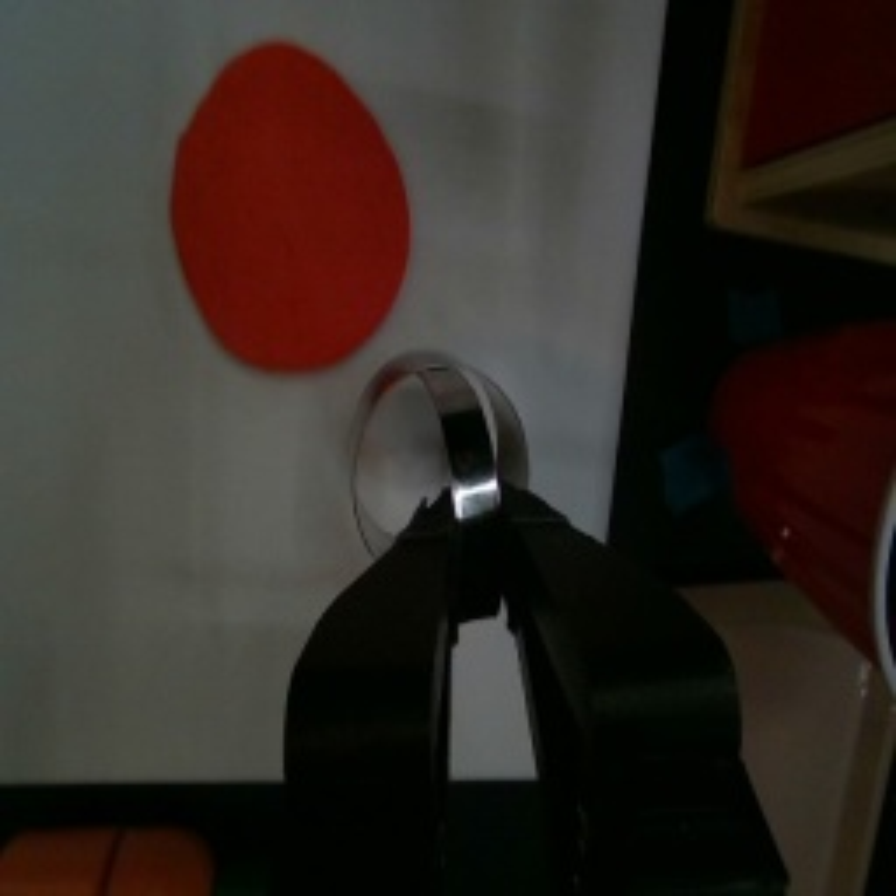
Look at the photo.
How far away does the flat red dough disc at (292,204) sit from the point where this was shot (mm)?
220 mm
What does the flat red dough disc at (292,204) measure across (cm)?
9.2 cm
